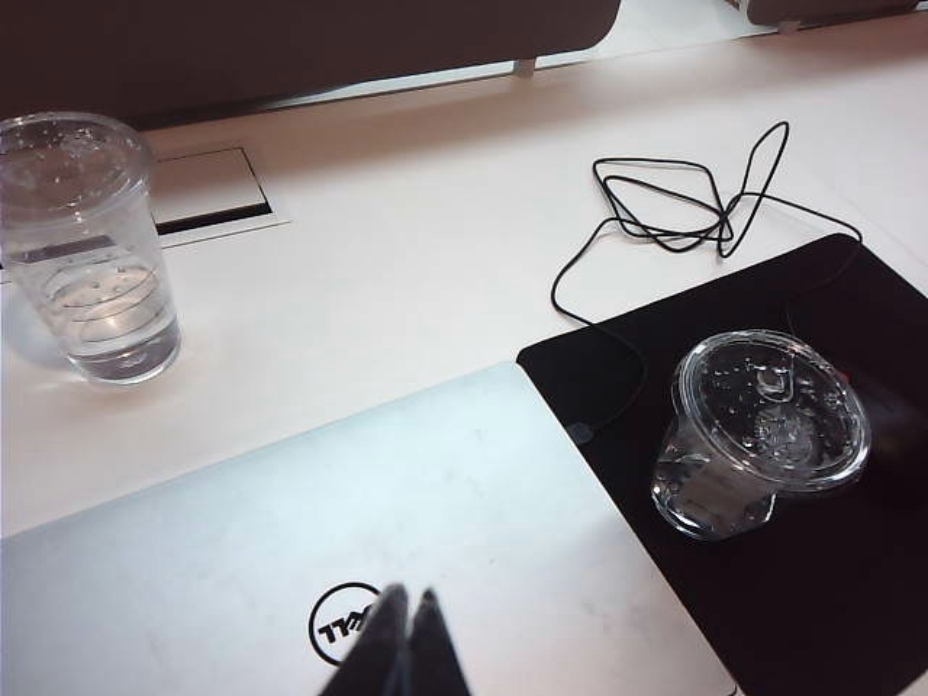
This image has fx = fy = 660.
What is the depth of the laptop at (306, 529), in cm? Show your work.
Actual span ~ 32.3 cm
Endpoints: (29, 529), (630, 529)
Span in the image = 630 - 29 = 601 px
Depth = focal length * actual span / span in the image = 660 * 32.3 / 601 = 35.5 cm
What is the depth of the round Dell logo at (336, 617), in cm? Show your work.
Actual span ~ 2.6 cm
Endpoints: (314, 606), (360, 629)
Span in the image = sqrt((360 - 314)**2 + (629 - 606)**2) = 51 px
Depth = focal length * actual span / span in the image = 660 * 2.6 / 51 = 33.6 cm
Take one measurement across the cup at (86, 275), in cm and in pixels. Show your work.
Actual span ~ 15.8 cm
Endpoints: (62, 112), (103, 380)
Span in the image = sqrt((103 - 62)**2 + (380 - 112)**2) = 271 px
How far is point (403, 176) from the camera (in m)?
0.596
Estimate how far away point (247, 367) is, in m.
0.444
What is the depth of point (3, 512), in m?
0.364
